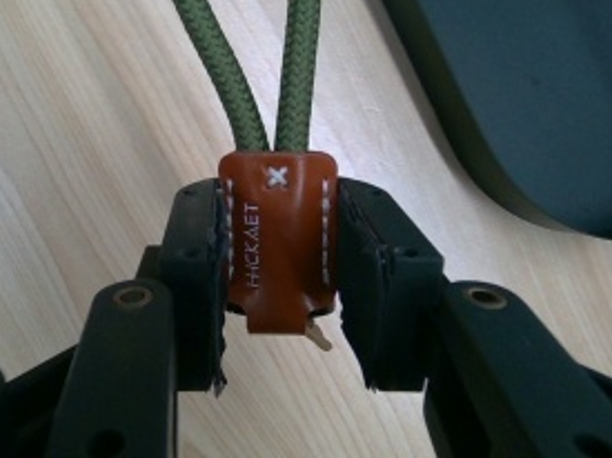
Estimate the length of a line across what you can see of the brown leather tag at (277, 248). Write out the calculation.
True size ≈ 3.5 cm
Opposite edges: (277, 152), (277, 332)
Apparent size = 332 - 152 = 180 px
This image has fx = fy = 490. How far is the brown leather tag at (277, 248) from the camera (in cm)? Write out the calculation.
Distance from the camera = focal length · true size / apparent size = 490 · 3.5 / 180 = 9.5 cm
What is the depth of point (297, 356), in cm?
22.8
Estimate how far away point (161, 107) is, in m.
0.224
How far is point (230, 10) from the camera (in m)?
0.225
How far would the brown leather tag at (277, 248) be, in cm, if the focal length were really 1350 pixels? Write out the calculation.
Distance from the camera = focal length · true size / apparent size = 1350 · 3.5 / 180 = 26.2 cm
